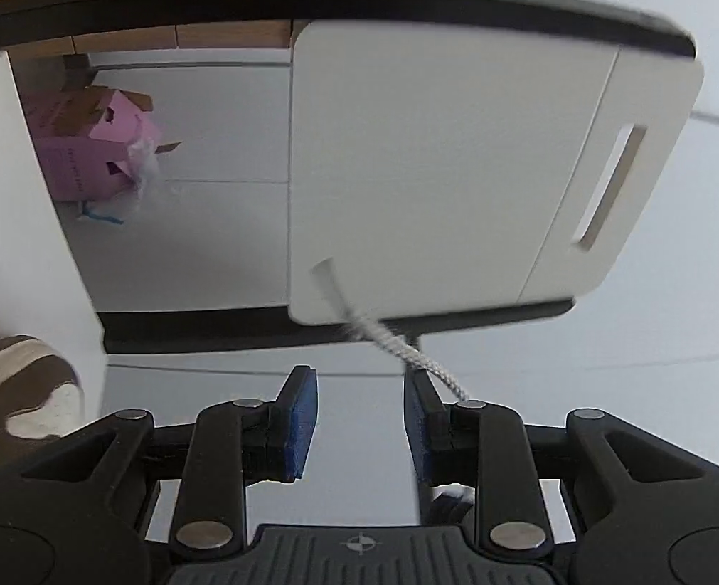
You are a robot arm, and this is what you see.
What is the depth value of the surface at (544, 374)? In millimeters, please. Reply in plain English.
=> The distance between the lens and the surface at (544, 374) is 775mm.
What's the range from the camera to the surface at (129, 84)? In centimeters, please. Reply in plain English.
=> In this image, the depth of the surface at (129, 84) is roughly 102.9cm.
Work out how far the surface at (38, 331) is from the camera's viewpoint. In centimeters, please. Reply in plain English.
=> In camera coordinates, the surface at (38, 331) has a depth of 32.9cm.
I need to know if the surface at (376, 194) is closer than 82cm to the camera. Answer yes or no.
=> yes
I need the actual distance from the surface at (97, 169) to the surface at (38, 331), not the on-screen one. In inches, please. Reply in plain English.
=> The distance from the surface at (97, 169) to the surface at (38, 331) is 21.2in.
